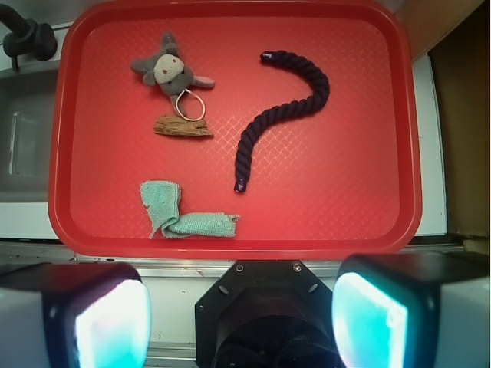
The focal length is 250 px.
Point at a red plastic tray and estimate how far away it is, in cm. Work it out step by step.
Pixel: (346, 199)
Edge pixels: (53, 130), (415, 129)
Apparent size = sqrt((415 - 53)**2 + (130 - 129)**2) = 362 px
Real size ~ 42.3 cm
Distance from the camera = focal length * real size / apparent size = 250 * 42.3 / 362 = 29.2 cm
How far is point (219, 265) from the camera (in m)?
0.286
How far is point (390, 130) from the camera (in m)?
0.291
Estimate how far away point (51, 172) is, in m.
0.283
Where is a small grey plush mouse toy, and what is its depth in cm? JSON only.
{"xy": [171, 72], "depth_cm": 26.5}
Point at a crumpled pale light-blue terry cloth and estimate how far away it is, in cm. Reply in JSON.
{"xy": [165, 204], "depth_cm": 26.5}
